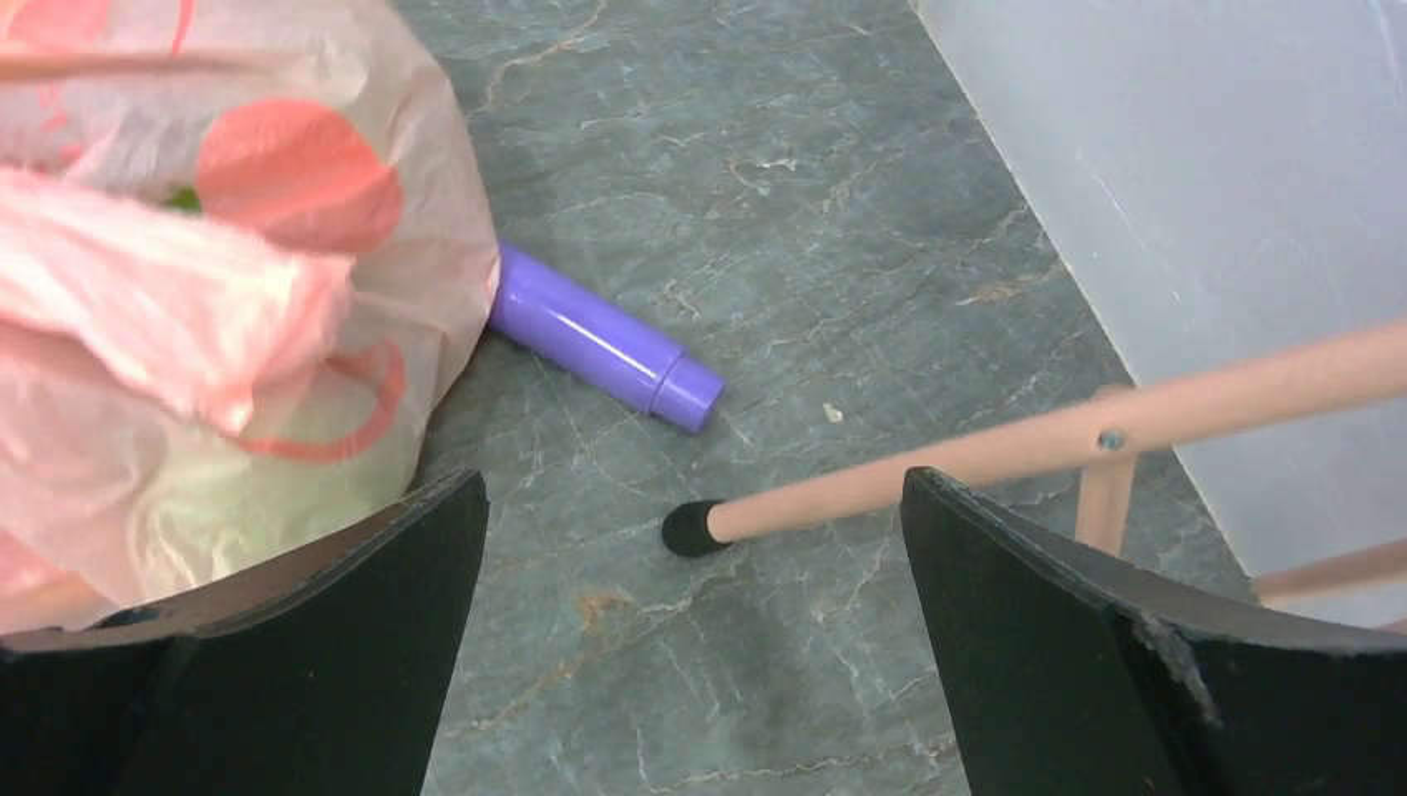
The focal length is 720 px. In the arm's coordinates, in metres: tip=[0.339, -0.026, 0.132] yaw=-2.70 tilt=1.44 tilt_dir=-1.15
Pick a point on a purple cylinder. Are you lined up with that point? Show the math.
Purple cylinder: at (550, 315)
Where the gripper would land if lowered vertically: (658, 628)
Error right in the picture ≈ -0.047 m
Error up in the picture ≈ 0.109 m
Picture right, in the arm's axes = (cos(yaw), sin(yaw)) = (cos(-2.70), sin(-2.70)) = (-0.904, -0.427)
Picture up, in the arm's axes = (-sin(yaw), cos(yaw)) = (0.427, -0.904)
Move = error right × picture right + error up × picture up = -0.047 × (-0.904, -0.427) + 0.109 × (0.427, -0.904) = (0.089, -0.078) m
Target = tip + move = (0.339, -0.026) + (0.089, -0.078) = (0.428, -0.104) m
Length of the move = √(0.089² + (-0.078)²) = 0.118 m
Lined up (within 0.02 m)? 0.118 ≥ 0.02, so no
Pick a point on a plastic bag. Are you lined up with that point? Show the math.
Plastic bag: at (226, 373)
Where the gripper would land if lowered vertically: (658, 628)
Error right in the picture ≈ -0.095 m
Error up in the picture ≈ 0.016 m
Picture right, in the arm's axes = (cos(yaw), sin(yaw)) = (cos(-2.70), sin(-2.70)) = (-0.904, -0.427)
Picture up, in the arm's axes = (-sin(yaw), cos(yaw)) = (0.427, -0.904)
Move = error right × picture right + error up × picture up = -0.095 × (-0.904, -0.427) + 0.016 × (0.427, -0.904) = (0.093, 0.026) m
Target = tip + move = (0.339, -0.026) + (0.093, 0.026) = (0.432, 0.000) m
Length of the move = √(0.093² + 0.026²) = 0.097 m
Lined up (within 0.02 m)? 0.097 ≥ 0.02, so no
